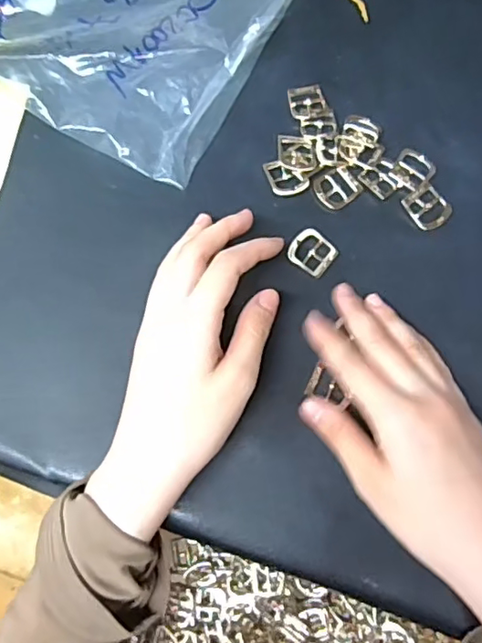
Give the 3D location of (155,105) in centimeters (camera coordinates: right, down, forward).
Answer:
(-5.7, -14.4, 37.9)

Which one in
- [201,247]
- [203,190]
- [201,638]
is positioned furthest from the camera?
[201,638]

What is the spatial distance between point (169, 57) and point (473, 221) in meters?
0.229

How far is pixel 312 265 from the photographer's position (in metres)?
0.365

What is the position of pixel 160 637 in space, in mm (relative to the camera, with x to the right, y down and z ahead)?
(-64, 251, 464)

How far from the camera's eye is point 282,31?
407 mm

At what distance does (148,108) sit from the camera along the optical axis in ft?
1.242

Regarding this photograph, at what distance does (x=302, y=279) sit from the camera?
0.360 m

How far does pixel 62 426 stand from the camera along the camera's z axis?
34.2 cm

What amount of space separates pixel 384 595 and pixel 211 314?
18.1 cm

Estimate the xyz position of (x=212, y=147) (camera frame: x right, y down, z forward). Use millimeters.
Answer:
(-19, -117, 386)

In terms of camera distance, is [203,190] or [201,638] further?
[201,638]

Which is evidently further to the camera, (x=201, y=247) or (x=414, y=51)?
(x=414, y=51)

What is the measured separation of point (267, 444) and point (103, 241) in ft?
0.536

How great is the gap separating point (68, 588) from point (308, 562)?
13.0cm

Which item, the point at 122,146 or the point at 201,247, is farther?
the point at 122,146

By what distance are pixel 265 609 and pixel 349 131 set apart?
36.2cm

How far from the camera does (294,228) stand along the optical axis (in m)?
0.371

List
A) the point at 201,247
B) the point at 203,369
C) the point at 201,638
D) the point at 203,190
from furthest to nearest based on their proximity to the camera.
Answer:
1. the point at 201,638
2. the point at 203,190
3. the point at 201,247
4. the point at 203,369

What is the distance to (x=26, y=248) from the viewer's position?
0.366 metres

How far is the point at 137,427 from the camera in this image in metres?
0.308

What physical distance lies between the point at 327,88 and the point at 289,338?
7.16 inches

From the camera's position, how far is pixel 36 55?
37.0 cm
